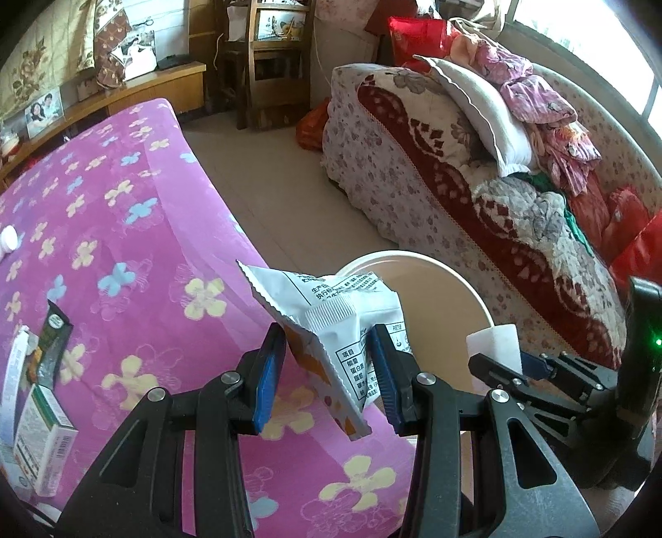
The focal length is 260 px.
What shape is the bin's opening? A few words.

Round, like a circle

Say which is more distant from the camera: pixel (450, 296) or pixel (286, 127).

It's pixel (286, 127).

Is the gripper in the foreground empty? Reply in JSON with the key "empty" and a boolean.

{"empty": false}

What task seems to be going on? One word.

Tidying

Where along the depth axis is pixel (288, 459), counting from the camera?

It's 12.9 centimeters away.

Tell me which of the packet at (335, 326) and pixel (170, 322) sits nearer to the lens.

The packet at (335, 326), I think.

